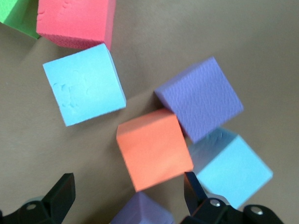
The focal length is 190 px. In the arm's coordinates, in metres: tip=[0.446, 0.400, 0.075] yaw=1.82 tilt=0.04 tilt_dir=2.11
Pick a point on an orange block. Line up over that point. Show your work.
Orange block: at (153, 149)
Where the gripper would land: (129, 165)
Gap right in the picture ~ 0.024 m
Gap up in the picture ~ 0.016 m
Picture right, in the arm's axes = (cos(yaw), sin(yaw)) = (cos(1.82), sin(1.82)) = (-0.247, 0.969)
Picture up, in the arm's axes = (-sin(yaw), cos(yaw)) = (-0.969, -0.247)
Move = gap right * picture right + gap up * picture up = 0.024 * (-0.247, 0.969) + 0.016 * (-0.969, -0.247) = (-0.021, 0.019) m
Goal = tip + move = (0.446, 0.400) + (-0.021, 0.019) = (0.425, 0.419) m
Length of the move = sqrt((-0.021)**2 + 0.019**2) = 0.028 m
Lined up to begin with (within 0.02 m)? 0.028 >= 0.02, so no
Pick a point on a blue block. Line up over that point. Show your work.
Blue block: at (232, 167)
Where the gripper would land: (129, 165)
Gap right in the picture ~ 0.105 m
Gap up in the picture ~ -0.006 m
Picture right, in the arm's axes = (cos(yaw), sin(yaw)) = (cos(1.82), sin(1.82)) = (-0.247, 0.969)
Picture up, in the arm's axes = (-sin(yaw), cos(yaw)) = (-0.969, -0.247)
Move = gap right * picture right + gap up * picture up = 0.105 * (-0.247, 0.969) + (-0.006) * (-0.969, -0.247) = (-0.020, 0.103) m
Goal = tip + move = (0.446, 0.400) + (-0.020, 0.103) = (0.426, 0.503) m
Length of the move = sqrt((-0.020)**2 + 0.103**2) = 0.105 m
Lined up to begin with (within 0.02 m)? 0.105 >= 0.02, so no
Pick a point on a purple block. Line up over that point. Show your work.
Purple block: at (199, 98)
Where the gripper would land: (129, 165)
Gap right in the picture ~ 0.067 m
Gap up in the picture ~ 0.065 m
Picture right, in the arm's axes = (cos(yaw), sin(yaw)) = (cos(1.82), sin(1.82)) = (-0.247, 0.969)
Picture up, in the arm's axes = (-sin(yaw), cos(yaw)) = (-0.969, -0.247)
Move = gap right * picture right + gap up * picture up = 0.067 * (-0.247, 0.969) + 0.065 * (-0.969, -0.247) = (-0.080, 0.049) m
Goal = tip + move = (0.446, 0.400) + (-0.080, 0.049) = (0.366, 0.449) m
Length of the move = sqrt((-0.080)**2 + 0.049**2) = 0.094 m
Lined up to begin with (within 0.02 m)? 0.094 >= 0.02, so no
